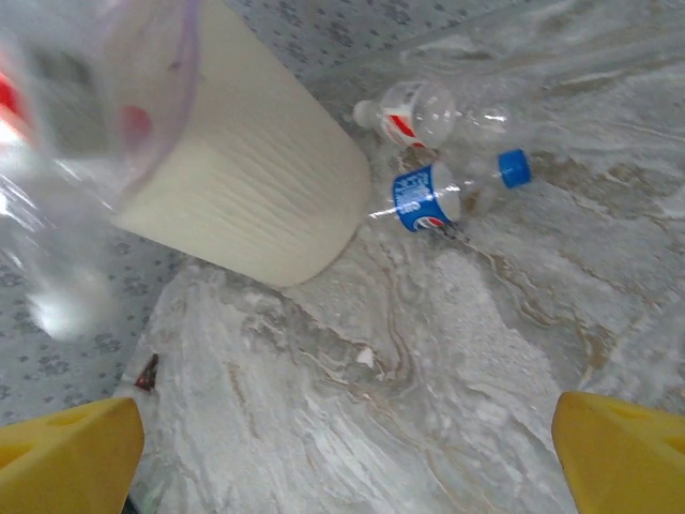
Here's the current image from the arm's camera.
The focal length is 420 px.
In the camera image, which side of the hand is the blue-labelled bottle near (434, 195) on: right or left?
right
What should the robot do to move the blue-labelled bottle near (434, 195) to where the red-labelled bottle near (412, 112) is? Give the distances along the camera's left/right, up/down and forward/back.
left by 10 mm, up by 91 mm, forward by 53 mm
